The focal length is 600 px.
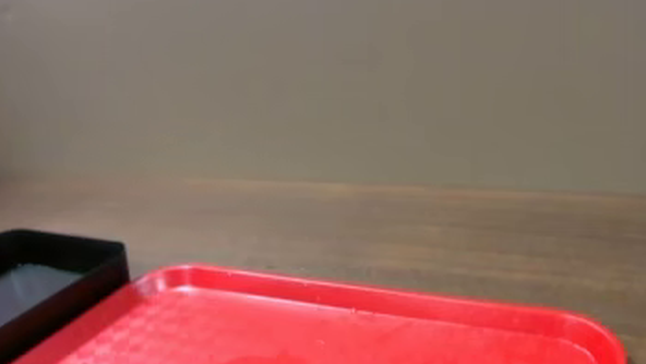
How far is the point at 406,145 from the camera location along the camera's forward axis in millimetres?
657

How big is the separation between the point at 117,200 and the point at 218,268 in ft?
1.02

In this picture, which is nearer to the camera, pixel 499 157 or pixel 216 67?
pixel 499 157

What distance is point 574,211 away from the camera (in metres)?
0.54

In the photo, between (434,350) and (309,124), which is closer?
(434,350)

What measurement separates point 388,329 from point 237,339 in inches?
4.43

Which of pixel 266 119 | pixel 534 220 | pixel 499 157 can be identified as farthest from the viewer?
pixel 266 119

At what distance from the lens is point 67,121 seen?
90.4 centimetres

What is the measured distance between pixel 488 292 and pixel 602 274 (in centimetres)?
9.1

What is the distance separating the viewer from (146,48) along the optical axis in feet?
2.57

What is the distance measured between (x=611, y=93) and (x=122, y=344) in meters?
0.47

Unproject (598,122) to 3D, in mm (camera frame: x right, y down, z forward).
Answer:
(266, -58, 547)

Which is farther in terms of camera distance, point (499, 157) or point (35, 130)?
point (35, 130)

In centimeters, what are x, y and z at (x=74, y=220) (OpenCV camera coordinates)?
(-28.2, 4.6, 74.4)

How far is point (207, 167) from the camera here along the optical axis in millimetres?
812

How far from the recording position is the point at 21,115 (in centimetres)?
94.5

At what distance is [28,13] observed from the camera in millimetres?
855

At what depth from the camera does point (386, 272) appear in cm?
50.2

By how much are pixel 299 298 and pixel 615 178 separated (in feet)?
1.08

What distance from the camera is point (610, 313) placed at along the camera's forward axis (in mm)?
391

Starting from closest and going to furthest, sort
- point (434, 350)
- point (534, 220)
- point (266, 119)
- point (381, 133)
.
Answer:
point (434, 350)
point (534, 220)
point (381, 133)
point (266, 119)

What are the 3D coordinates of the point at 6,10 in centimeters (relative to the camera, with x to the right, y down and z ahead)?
(-40.8, -22.4, 87.1)

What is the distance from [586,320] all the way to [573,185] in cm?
24.9
